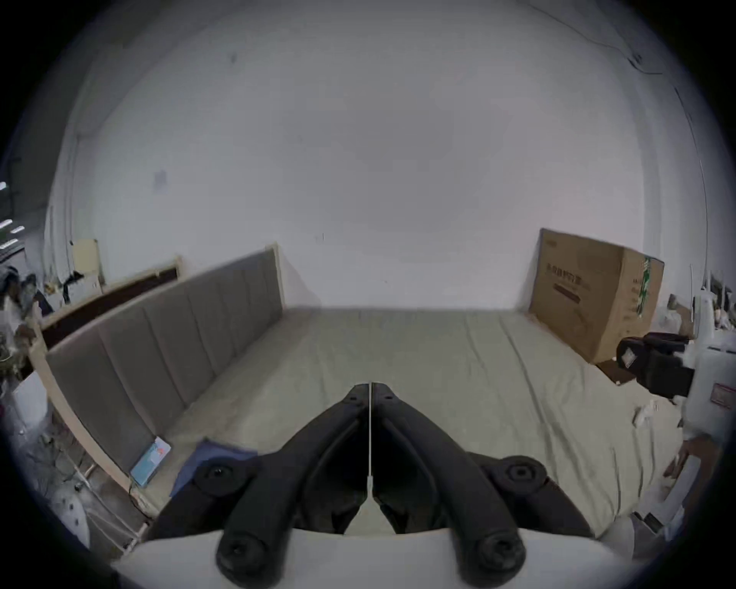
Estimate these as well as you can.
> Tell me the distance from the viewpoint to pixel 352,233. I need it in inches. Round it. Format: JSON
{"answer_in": 43}
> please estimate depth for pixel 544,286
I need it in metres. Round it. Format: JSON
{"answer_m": 0.97}
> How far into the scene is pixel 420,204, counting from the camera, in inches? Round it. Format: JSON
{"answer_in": 40}
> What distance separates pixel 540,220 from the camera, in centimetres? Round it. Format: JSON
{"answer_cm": 94}
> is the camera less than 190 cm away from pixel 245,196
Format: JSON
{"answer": true}
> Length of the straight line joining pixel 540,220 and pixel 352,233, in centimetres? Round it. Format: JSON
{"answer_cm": 108}
